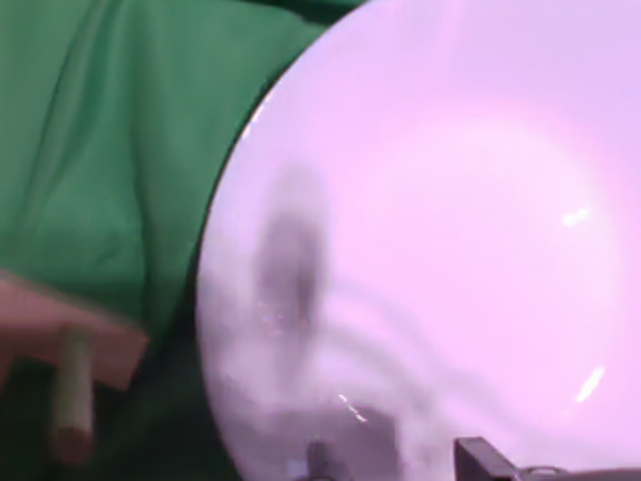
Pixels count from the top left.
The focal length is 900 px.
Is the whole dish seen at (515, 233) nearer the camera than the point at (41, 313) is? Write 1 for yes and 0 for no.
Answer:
0
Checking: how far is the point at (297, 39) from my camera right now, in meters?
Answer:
roughly 0.292 m
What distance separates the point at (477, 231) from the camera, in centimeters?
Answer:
roughly 31.5 cm
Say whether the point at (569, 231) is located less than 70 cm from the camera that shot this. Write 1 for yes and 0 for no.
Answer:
1
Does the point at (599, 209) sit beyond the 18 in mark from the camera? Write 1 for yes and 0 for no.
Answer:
0
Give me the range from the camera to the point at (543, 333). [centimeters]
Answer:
roughly 32.6 cm
